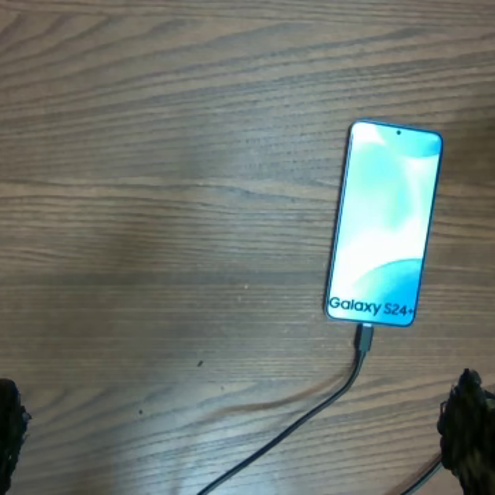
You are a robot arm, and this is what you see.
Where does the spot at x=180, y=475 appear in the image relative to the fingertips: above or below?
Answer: below
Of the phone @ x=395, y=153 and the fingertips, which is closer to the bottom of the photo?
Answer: the fingertips
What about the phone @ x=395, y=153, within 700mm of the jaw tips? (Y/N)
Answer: Y
